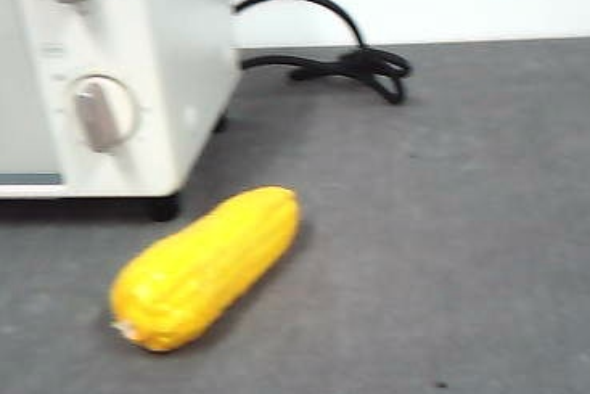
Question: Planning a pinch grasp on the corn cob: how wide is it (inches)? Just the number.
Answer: 1.7

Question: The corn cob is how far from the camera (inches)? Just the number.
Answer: 13.1

